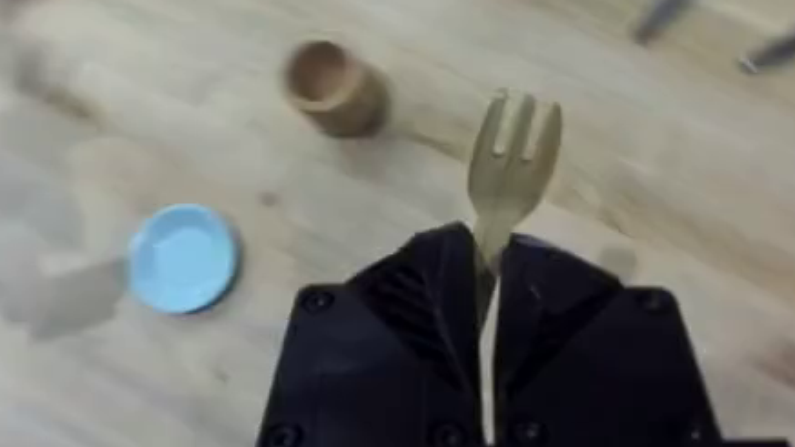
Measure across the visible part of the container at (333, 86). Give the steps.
True span ≈ 8.1 cm
Edges: (289, 55), (381, 124)
Span in the image = √((381 − 289)² + (124 − 55)²) = 115 px
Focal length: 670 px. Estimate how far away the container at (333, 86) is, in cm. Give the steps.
Depth = focal length × true span ÷ span in the image = 670 × 8.1 ÷ 115 = 47.2 cm
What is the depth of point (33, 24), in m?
0.542
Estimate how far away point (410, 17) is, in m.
0.517
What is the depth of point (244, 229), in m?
0.491
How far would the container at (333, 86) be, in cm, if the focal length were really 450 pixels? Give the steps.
Depth = focal length × true span ÷ span in the image = 450 × 8.1 ÷ 115 = 31.7 cm
